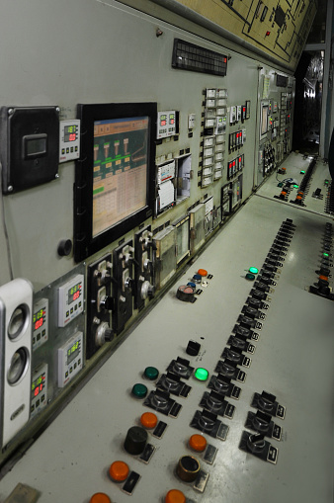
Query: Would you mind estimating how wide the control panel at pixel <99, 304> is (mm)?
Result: 61 millimeters.
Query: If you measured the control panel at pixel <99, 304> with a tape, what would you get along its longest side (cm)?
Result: 24.2 centimeters.
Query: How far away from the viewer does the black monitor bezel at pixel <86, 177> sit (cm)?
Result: 141.6 centimeters.
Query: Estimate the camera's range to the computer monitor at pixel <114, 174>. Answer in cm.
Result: 156.4 centimeters.
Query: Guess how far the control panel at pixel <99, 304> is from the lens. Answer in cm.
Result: 154.3 centimeters.
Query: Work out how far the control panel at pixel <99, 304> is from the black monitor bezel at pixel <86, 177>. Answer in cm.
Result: 31.5 centimeters.
